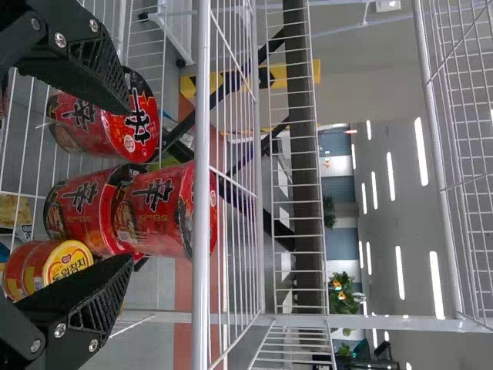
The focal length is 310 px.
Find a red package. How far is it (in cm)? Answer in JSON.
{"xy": [152, 215], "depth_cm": 35.5}
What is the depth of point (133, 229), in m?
0.369
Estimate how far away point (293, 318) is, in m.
0.443
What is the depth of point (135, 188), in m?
0.381
